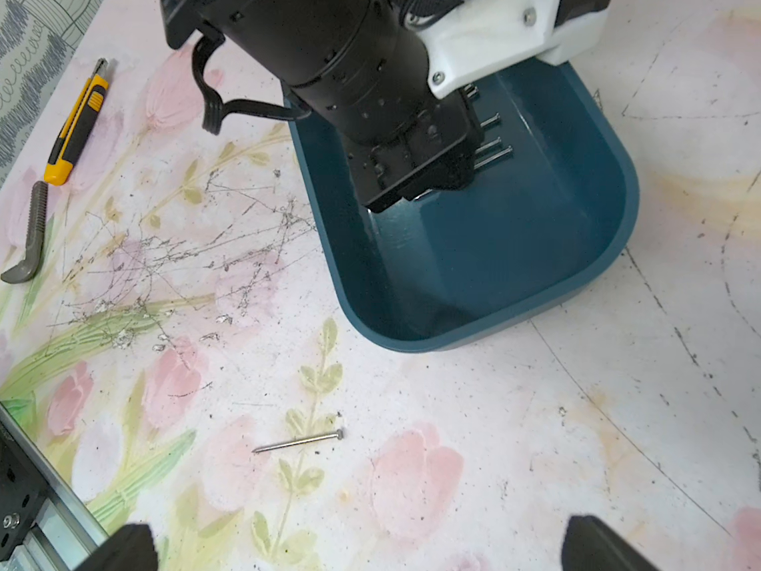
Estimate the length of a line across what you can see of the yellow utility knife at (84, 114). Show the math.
True size ≈ 13.6 cm
Edge pixels: (50, 183), (103, 77)
Apparent size = √((103 - 50)² + (183 - 77)²) = 119 px
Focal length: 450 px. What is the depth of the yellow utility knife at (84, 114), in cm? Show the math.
Depth = focal length × true size / apparent size = 450 × 13.6 / 119 = 51.4 cm
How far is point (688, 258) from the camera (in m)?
0.25
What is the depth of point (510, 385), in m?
0.27
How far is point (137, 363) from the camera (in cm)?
40.7
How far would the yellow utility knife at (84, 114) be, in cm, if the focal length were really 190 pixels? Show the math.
Depth = focal length × true size / apparent size = 190 × 13.6 / 119 = 21.7 cm
